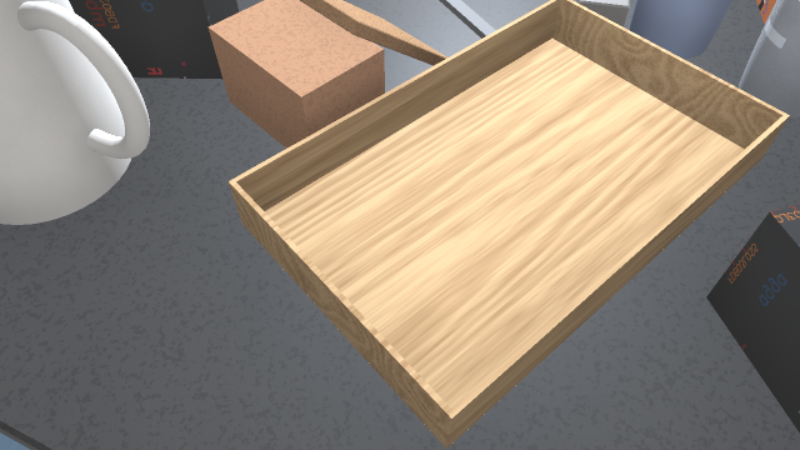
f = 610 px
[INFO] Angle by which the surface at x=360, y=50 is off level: 0°
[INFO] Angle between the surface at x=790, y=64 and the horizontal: 87°
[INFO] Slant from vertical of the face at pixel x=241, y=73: 0°
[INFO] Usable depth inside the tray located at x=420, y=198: 2.7 cm
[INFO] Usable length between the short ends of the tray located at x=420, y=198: 21.6 cm
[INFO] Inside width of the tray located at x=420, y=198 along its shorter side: 13.3 cm
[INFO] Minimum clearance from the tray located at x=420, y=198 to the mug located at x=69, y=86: 4.0 cm
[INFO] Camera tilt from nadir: 38°
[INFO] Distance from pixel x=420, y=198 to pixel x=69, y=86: 16.0 cm
